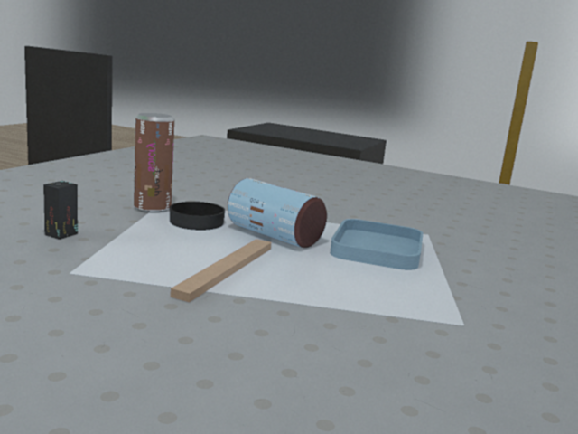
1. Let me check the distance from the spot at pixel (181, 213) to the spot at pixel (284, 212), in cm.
14 centimetres
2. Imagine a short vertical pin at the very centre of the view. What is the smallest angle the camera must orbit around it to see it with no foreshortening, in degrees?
16 degrees
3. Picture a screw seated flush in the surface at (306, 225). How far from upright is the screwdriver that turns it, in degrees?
90 degrees
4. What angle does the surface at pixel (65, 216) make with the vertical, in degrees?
0 degrees
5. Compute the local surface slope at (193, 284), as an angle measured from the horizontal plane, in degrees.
1 degree
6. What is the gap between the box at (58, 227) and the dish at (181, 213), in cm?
12 centimetres
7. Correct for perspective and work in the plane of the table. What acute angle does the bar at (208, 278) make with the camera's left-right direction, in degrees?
67 degrees
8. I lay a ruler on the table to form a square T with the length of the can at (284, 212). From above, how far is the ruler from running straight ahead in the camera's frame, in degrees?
39 degrees
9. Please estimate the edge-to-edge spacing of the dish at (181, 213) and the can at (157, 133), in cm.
2 centimetres
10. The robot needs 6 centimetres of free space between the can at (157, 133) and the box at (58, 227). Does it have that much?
yes
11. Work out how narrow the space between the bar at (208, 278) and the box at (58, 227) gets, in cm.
19 centimetres
